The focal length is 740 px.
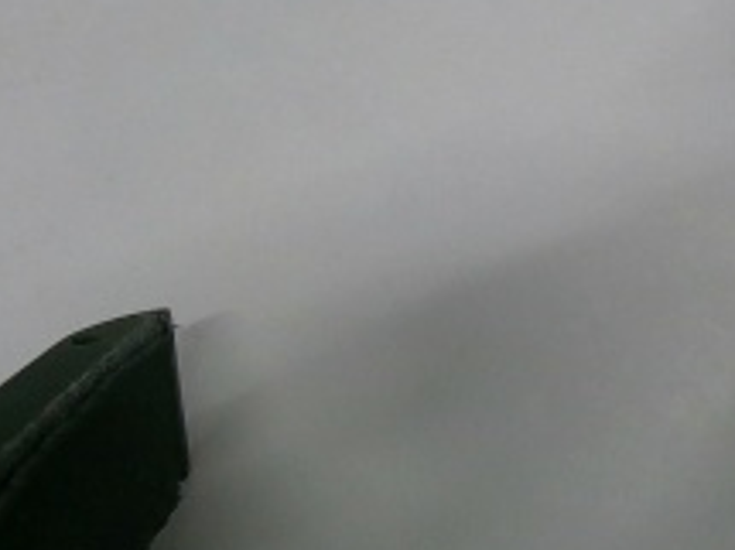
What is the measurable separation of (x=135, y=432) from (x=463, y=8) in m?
0.096

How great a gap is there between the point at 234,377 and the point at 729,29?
0.346 ft

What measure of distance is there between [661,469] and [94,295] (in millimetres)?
84

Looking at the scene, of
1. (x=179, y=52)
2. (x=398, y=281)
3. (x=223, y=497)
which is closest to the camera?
(x=223, y=497)

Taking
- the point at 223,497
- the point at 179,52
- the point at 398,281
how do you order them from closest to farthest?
the point at 223,497, the point at 398,281, the point at 179,52

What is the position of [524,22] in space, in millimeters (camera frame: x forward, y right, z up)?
(135, 29, 47)

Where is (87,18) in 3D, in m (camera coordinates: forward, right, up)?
(0.149, -0.052, 0.049)

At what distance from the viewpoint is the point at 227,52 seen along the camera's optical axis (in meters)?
0.142

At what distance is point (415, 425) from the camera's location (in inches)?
4.17

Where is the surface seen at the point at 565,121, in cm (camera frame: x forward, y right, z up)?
(12.5, 3.4, 2.6)

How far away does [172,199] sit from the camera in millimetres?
129

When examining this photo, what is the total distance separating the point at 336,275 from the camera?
0.118 m

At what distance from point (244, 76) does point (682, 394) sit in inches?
3.65

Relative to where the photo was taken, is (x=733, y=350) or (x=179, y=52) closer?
(x=733, y=350)

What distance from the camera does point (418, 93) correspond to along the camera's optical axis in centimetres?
13.1

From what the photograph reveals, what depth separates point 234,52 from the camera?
0.141 metres

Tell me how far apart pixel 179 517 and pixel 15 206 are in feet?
0.222

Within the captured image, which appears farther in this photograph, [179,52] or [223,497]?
[179,52]

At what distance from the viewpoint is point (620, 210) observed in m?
0.116

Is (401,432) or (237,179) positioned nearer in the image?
(401,432)

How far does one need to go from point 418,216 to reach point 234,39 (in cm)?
5.2

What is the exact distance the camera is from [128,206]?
12.9 centimetres

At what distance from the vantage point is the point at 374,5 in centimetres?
14.1
